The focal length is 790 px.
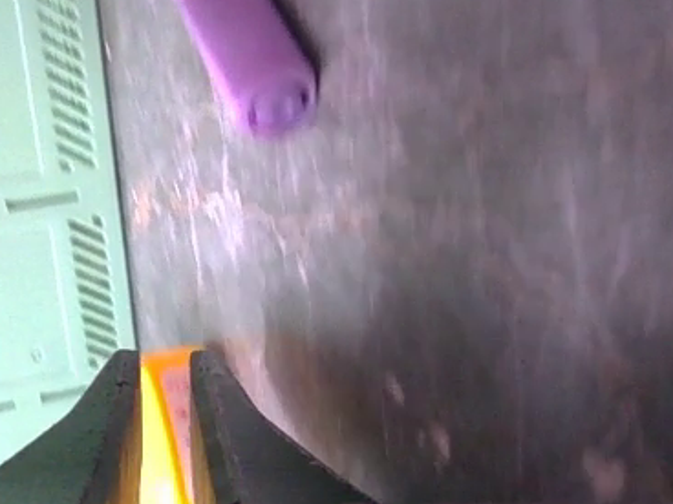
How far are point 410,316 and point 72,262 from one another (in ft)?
0.692

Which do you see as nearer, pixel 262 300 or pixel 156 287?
pixel 262 300

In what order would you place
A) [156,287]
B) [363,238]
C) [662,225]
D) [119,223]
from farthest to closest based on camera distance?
[119,223] → [156,287] → [363,238] → [662,225]

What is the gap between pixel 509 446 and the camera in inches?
3.25

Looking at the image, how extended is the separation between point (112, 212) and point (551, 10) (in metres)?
0.234

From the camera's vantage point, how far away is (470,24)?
0.077 m

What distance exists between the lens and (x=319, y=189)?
0.378ft

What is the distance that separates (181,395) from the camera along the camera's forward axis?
17.2 centimetres

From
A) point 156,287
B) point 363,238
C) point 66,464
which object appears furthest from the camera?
point 156,287

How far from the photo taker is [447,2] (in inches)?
3.13

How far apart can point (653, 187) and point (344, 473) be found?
0.076 meters

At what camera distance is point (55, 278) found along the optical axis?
0.915ft

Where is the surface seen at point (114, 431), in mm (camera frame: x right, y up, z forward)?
(-28, -23, 96)

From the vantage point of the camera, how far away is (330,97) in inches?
4.21

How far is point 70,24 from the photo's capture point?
25.3 cm

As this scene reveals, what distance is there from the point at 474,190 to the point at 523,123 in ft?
0.033

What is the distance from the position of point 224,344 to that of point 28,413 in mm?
154

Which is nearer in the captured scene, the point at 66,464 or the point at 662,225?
the point at 662,225

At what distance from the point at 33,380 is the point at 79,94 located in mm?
111

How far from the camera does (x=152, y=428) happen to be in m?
0.173

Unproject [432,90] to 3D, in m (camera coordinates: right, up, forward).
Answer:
(0.009, 0.016, 0.085)

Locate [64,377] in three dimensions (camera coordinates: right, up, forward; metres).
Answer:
(-0.105, -0.049, 0.293)

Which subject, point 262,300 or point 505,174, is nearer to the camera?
point 505,174
